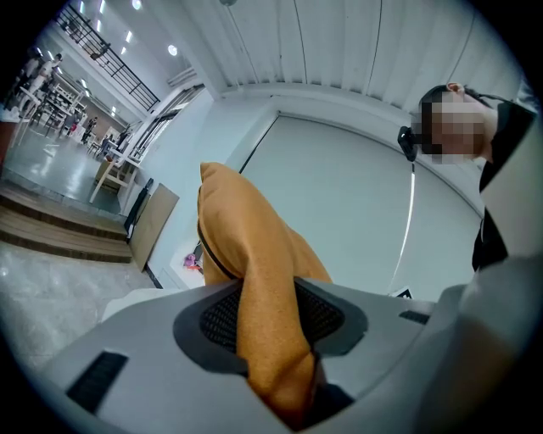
Query: If I'm looking through this camera, how far away is pixel x=247, y=117 in metres?
Result: roughly 1.31 m
Query: please estimate depth for pixel x=372, y=257
Report lengths in metres.
Result: roughly 0.83 m
Query: How much is the distance from pixel x=299, y=293 to pixel x=231, y=153 in metres?
Result: roughly 1.36 m
Query: What's the range from the camera to pixel x=159, y=196 in metres?
Result: roughly 1.33 m
Query: When you look at this picture and think about how far things are from the camera, which would you say is nearer, pixel x=299, y=293 or pixel x=184, y=158?
Result: pixel x=299, y=293
